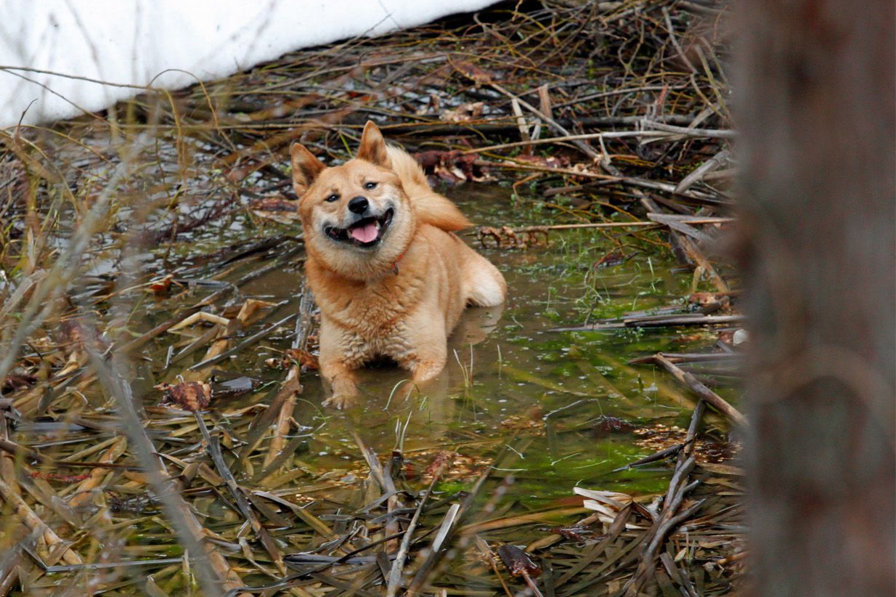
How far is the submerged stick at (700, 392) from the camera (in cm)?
735.4
